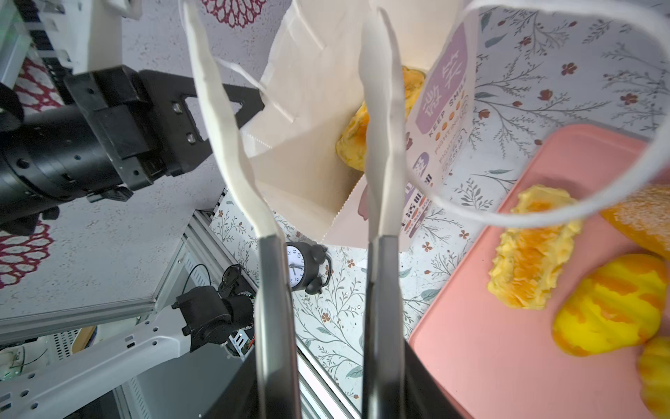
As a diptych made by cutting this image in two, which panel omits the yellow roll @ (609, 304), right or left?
left
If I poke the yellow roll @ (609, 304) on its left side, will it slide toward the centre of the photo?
no
